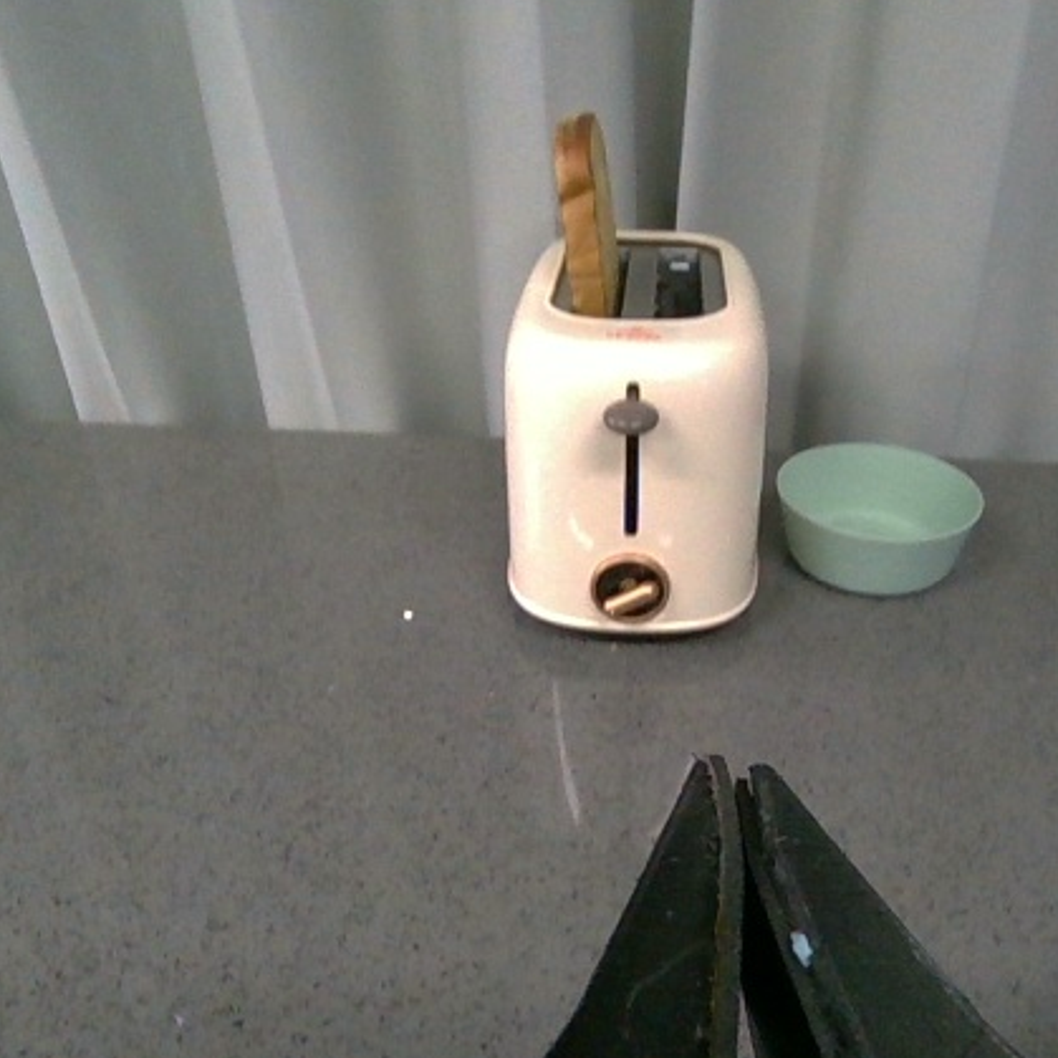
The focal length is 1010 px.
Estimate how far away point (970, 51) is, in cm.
58.6
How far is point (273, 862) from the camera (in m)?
0.405
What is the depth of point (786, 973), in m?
0.075
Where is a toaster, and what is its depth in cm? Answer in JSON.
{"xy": [637, 445], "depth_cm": 45.8}
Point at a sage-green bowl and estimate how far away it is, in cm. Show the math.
Pixel: (879, 513)
Edge pixels: (781, 520), (978, 520)
Size in the image = 978 − 781 = 197 px
Physical size ≈ 11.5 cm
Distance from the camera = focal length × physical size / size in the image = 1010 × 11.5 / 197 = 59.0 cm
